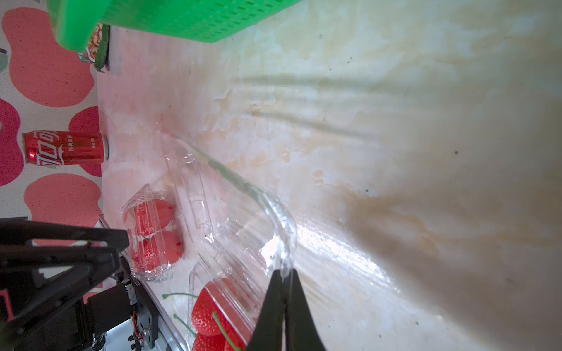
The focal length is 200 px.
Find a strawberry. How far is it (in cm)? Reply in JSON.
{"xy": [205, 307], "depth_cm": 16.0}
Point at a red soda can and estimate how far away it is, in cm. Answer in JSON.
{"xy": [51, 148], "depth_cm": 38.3}
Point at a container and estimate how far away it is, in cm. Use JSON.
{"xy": [205, 21], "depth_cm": 12.7}
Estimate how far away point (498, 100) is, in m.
0.076
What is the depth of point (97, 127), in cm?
53.3
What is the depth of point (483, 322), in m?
0.084
